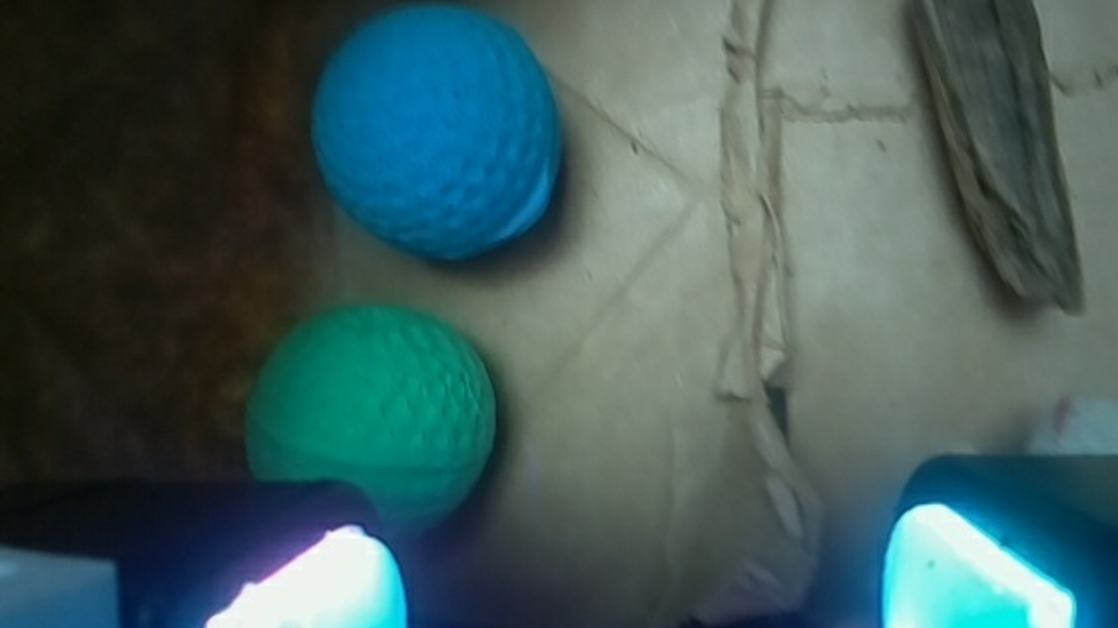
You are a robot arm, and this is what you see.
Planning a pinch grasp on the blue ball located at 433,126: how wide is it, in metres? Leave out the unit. 0.039
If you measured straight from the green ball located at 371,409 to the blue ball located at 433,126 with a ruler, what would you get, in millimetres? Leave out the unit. 44
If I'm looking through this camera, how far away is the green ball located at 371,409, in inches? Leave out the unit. 3.9
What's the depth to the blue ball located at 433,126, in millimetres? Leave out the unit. 96
